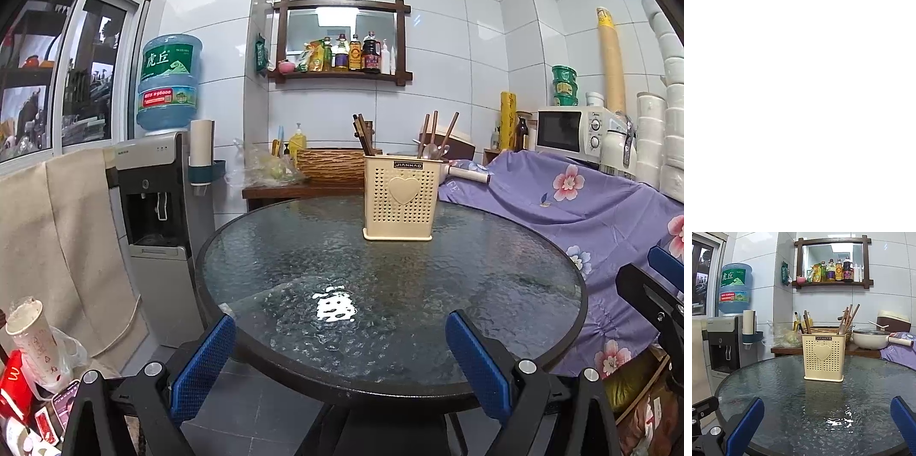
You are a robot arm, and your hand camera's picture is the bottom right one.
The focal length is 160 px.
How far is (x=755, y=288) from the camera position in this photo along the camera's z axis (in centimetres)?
121.6

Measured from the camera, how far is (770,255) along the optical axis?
1.14 meters

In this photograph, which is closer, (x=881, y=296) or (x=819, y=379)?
(x=819, y=379)

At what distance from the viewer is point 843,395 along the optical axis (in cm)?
40.1

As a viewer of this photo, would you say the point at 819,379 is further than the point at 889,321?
No

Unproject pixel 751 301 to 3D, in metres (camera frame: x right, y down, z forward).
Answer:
(-0.448, -0.358, 1.242)

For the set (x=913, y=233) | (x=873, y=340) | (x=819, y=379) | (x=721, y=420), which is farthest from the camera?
(x=913, y=233)

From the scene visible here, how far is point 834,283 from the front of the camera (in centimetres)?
133.8

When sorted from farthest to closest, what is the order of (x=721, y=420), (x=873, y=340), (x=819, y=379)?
(x=873, y=340)
(x=819, y=379)
(x=721, y=420)

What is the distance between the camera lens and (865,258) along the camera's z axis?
4.113 ft

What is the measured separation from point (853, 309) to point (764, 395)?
1.23m

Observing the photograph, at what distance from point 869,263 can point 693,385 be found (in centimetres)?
185.1

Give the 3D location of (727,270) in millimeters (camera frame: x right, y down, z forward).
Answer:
(-598, -554, 988)

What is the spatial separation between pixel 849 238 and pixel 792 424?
1615 mm

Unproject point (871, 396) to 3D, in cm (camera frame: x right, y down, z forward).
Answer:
(18.0, 14.4, 38.1)

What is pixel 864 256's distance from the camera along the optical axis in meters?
1.25

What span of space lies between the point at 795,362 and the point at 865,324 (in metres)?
0.90

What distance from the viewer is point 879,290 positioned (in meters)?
1.29

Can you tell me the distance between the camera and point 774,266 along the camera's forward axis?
1.14m

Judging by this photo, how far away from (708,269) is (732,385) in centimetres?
117.8

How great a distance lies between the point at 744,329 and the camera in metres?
1.04

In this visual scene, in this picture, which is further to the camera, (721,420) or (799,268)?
(799,268)

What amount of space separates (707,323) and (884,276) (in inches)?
63.12
